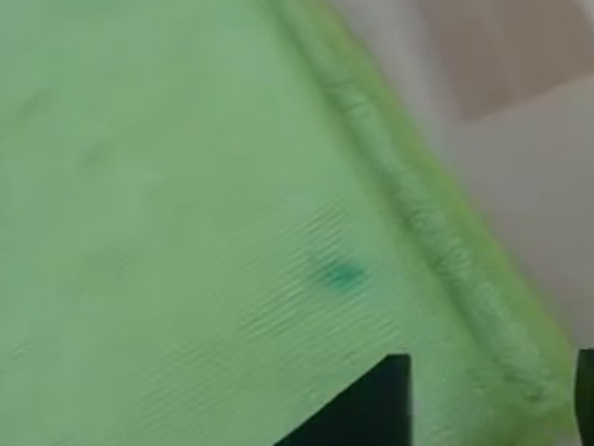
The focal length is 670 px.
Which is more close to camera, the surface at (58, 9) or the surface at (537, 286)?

That's the surface at (537, 286).

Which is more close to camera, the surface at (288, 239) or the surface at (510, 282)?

That's the surface at (510, 282).

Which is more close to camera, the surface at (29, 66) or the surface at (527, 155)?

That's the surface at (527, 155).

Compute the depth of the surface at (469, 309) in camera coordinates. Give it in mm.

134 millimetres.

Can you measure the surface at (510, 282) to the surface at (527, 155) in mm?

Close to 32 millimetres.

